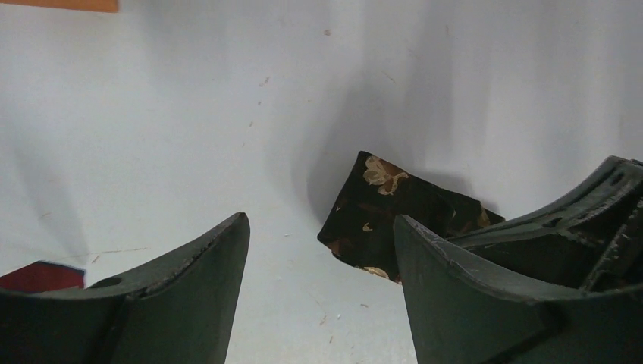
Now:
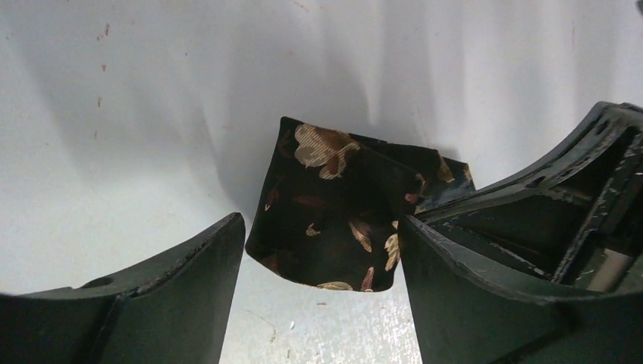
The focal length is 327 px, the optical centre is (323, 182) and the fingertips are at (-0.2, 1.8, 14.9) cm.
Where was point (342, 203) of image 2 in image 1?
[390, 213]
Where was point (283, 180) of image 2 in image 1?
[352, 191]
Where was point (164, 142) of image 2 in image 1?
[281, 156]
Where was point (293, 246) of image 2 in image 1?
[352, 236]
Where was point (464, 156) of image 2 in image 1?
[503, 212]
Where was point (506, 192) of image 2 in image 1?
[522, 229]
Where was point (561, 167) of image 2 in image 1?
[577, 210]
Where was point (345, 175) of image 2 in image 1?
[395, 193]
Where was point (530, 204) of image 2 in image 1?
[546, 243]
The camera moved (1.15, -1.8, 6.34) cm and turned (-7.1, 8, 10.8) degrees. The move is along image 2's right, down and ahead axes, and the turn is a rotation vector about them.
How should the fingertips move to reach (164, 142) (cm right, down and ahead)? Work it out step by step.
Match in image 1: (281, 156)
Lens distortion: small
Without the rotation = (281, 156) rotated by (7.1, -8, -10.8) degrees = (224, 127)
Shift in x = 224 - 164 = 60 px
Pixels from centre = 224 - 323 = -99 px
Depth = (focal length × move right - pixels from centre × move ahead) / shift = (327 × 1.15 - (-99) × 6.34) / 60 = (376.05 - (-627.66)) / 60 = 1003.71 / 60 = 16.7 cm
Right of the camera = (x - centre x) × depth / focal length = (164 - 323) × 16.7 / 327 = -8.1 cm
Down from the camera = (y - centre y) × depth / focal length = (142 - 182) × 16.7 / 327 = -2.0 cm
Offset = (right, down, depth) - fingertips = (-8.1, -2.0, 16.7) - (-0.2, 1.8, 14.9) = (-7.9, -3.8, 1.8) cm
Would the fingertips close on that exact spot? no
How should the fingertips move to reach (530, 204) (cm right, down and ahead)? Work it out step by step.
Match in image 1: (546, 243)
Lens distortion: small
Without the rotation = (546, 243) rotated by (7.1, -8, -10.8) degrees = (486, 164)
Shift in x = 486 - 530 = -44 px
Pixels from centre = 486 - 323 = 163 px
Depth = (focal length × move right - pixels from centre × move ahead) / shift = (327 × 1.15 - 163 × 6.34) / (-44) = (376.05 - 1033.42) / (-44) = -657.37 / (-44) = 14.9 cm
Right of the camera = (x - centre x) × depth / focal length = (530 - 323) × 14.9 / 327 = 9.4 cm
Down from the camera = (y - centre y) × depth / focal length = (204 - 182) × 14.9 / 327 = 1.0 cm
Offset = (right, down, depth) - fingertips = (9.4, 1.0, 14.9) - (-0.2, 1.8, 14.9) = (9.6, -0.8, 0.0) cm
Would the fingertips close on that exact spot? no
